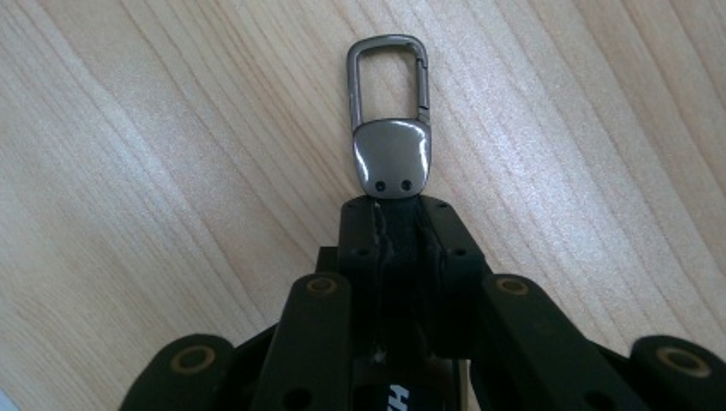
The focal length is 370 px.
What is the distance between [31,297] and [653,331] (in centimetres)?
19.2

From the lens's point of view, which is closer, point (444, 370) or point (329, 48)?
point (444, 370)

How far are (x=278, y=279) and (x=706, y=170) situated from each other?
0.420 ft

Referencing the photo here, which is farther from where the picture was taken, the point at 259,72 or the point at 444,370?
the point at 259,72

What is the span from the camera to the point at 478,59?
4.01 inches

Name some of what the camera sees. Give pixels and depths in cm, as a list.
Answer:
- grey metal carabiner clip [389,129]: 8.1 cm

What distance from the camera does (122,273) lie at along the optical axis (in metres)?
0.113

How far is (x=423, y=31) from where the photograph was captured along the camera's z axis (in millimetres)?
101

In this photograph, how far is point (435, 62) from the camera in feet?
0.335

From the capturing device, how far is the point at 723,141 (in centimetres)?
10.4

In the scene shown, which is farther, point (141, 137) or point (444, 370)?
point (141, 137)

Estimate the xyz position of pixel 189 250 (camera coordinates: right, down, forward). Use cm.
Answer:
(-5.2, 1.4, 11.1)

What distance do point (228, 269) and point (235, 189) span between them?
25 millimetres

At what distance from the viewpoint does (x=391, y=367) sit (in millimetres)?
78

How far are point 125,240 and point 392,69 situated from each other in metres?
0.093

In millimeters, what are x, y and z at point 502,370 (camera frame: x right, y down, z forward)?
(23, 27, 61)

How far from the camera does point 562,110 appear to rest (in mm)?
104

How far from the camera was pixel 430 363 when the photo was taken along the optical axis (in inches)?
3.11
